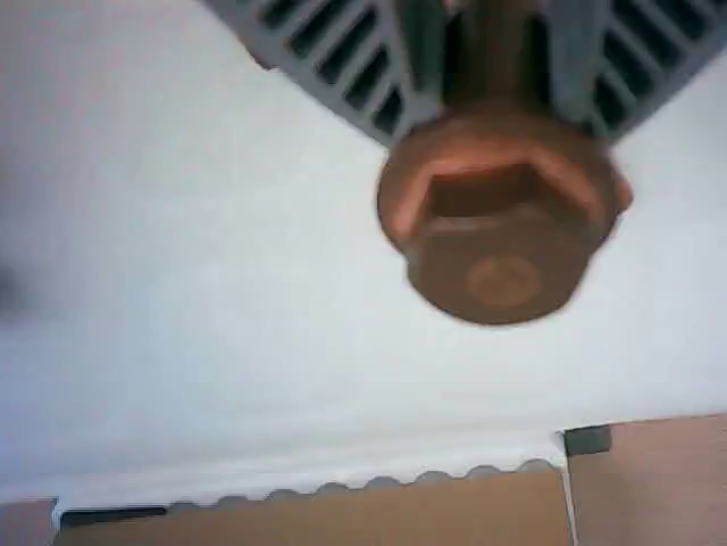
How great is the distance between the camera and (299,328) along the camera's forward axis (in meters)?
0.27

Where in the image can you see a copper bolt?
[500, 233]

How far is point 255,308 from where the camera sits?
27.1cm
